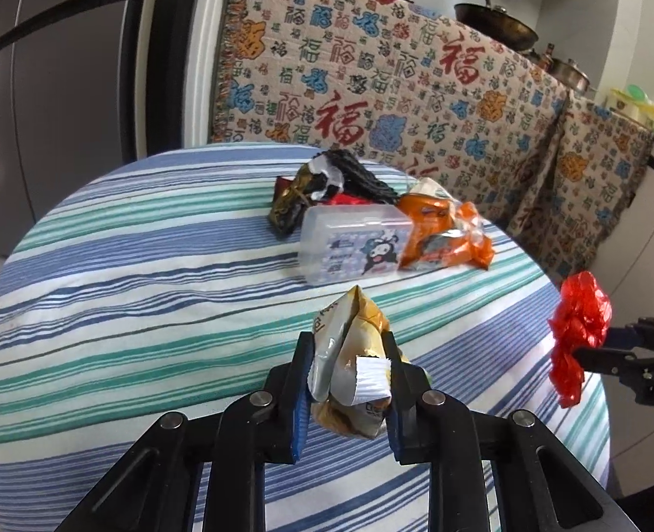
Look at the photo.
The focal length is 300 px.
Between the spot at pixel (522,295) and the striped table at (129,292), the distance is three hundred ninety-six millimetres.
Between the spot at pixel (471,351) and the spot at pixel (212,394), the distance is one hundred ninety-seven millimetres.
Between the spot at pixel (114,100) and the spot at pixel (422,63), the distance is six hundred eighty-seven millimetres.
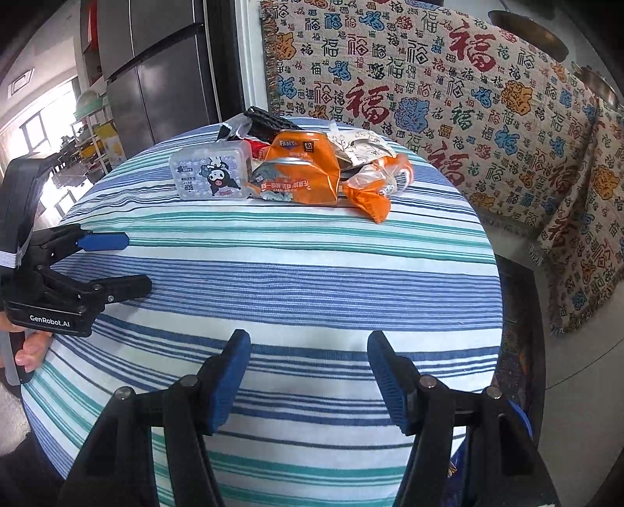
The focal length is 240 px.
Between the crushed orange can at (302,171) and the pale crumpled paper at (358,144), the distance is one hundred three millimetres.
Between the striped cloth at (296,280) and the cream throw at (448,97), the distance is five hundred eighty-three millimetres.
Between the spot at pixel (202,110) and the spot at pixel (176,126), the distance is one hundred seventy-seven millimetres.
